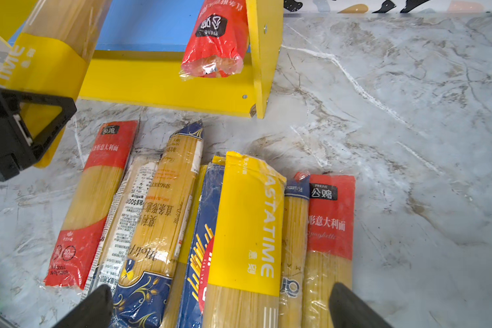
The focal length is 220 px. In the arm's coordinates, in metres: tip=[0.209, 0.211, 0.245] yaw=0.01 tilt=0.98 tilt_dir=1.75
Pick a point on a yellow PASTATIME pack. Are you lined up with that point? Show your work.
Yellow PASTATIME pack: at (247, 245)
Spot straight below the gripper: (255, 294)
Offset right in the image: about -0.006 m
Offset up in the image: about 0.045 m
Image right, in the arm's axes = (cos(yaw), sin(yaw)) = (cos(0.01), sin(0.01)) = (1.000, 0.010)
Image up, in the arm's axes = (-sin(yaw), cos(yaw)) = (-0.010, 1.000)
Move = offset right * image right + offset up * image up = -0.006 * (1.000, 0.010) + 0.045 * (-0.010, 1.000) = (-0.006, 0.045) m
New position = tip + move = (0.209, 0.211) + (-0.006, 0.045) = (0.203, 0.256) m
Distance to move = sqrt((-0.006)^2 + 0.045^2) = 0.045 m
Lined up (within 0.02 m)? 0.045 >= 0.02, so no
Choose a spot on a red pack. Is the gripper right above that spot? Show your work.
Red pack: at (332, 190)
Spot straight below the gripper: (255, 294)
Offset right in the image: about 0.107 m
Offset up in the image: about 0.115 m
Image right, in the arm's axes = (cos(yaw), sin(yaw)) = (cos(0.01), sin(0.01)) = (1.000, 0.010)
Image up, in the arm's axes = (-sin(yaw), cos(yaw)) = (-0.010, 1.000)
Move = offset right * image right + offset up * image up = 0.107 * (1.000, 0.010) + 0.115 * (-0.010, 1.000) = (0.106, 0.116) m
New position = tip + move = (0.209, 0.211) + (0.106, 0.116) = (0.315, 0.327) m
Distance to move = sqrt(0.106^2 + 0.116^2) = 0.157 m
Lined up (within 0.02 m)? 0.157 >= 0.02, so no
